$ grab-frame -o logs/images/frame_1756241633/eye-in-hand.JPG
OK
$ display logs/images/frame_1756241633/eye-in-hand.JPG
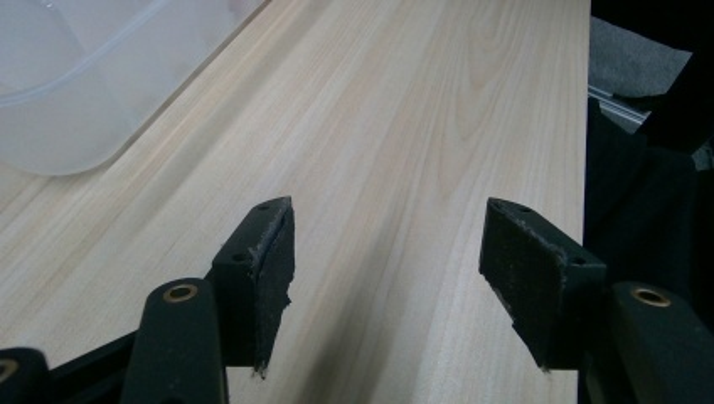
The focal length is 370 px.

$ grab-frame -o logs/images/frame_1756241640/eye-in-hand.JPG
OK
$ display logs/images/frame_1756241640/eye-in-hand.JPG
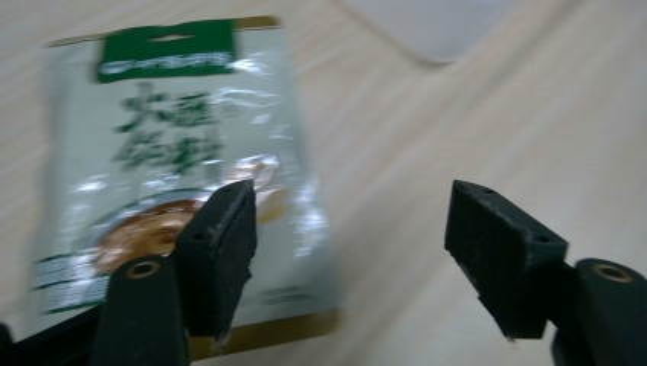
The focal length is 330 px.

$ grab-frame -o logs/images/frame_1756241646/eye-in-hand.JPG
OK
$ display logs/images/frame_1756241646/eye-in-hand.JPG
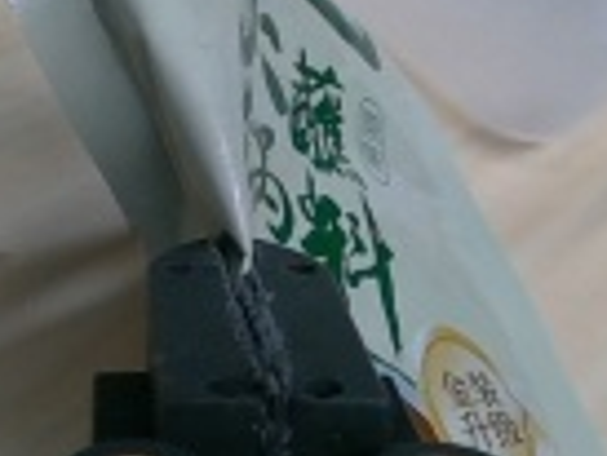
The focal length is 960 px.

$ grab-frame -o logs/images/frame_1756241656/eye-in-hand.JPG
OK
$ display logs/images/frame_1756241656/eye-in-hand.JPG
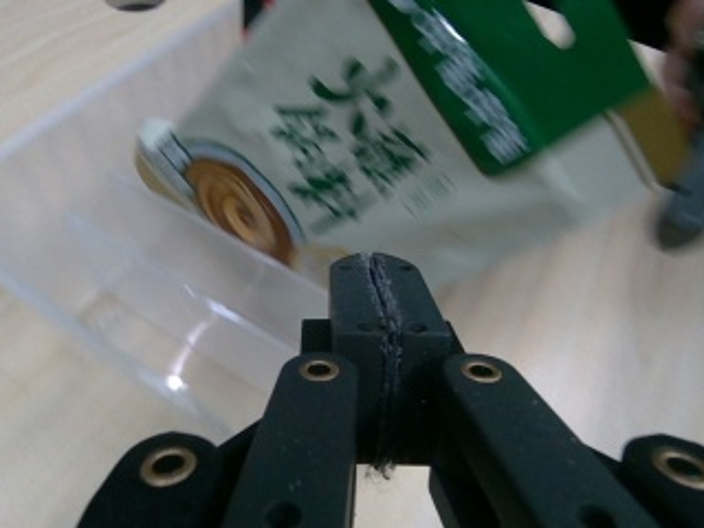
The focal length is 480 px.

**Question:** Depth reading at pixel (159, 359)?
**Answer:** 216 mm

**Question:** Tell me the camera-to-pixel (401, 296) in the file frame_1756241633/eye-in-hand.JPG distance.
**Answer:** 144 mm

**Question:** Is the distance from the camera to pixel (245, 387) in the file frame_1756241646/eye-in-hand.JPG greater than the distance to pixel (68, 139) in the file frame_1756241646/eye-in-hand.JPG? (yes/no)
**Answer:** no

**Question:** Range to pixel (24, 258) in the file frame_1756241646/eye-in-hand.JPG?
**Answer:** 217 mm

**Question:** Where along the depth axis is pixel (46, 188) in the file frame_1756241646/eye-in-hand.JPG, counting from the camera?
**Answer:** 231 mm

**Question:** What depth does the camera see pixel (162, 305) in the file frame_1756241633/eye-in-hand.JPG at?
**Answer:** 60 mm

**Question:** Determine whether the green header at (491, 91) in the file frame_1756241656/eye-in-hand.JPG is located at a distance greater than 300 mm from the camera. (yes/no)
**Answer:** no

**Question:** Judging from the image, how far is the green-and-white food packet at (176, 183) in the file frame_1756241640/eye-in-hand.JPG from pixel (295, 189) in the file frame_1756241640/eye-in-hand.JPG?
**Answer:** 55 mm

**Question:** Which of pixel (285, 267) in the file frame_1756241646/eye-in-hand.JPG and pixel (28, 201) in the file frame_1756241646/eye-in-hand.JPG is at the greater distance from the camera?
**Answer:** pixel (28, 201) in the file frame_1756241646/eye-in-hand.JPG

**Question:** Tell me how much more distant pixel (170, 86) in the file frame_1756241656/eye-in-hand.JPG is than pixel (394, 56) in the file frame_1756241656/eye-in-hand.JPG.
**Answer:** 75 mm

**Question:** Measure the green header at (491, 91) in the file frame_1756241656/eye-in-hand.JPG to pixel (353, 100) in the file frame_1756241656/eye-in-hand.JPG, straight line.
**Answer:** 42 mm

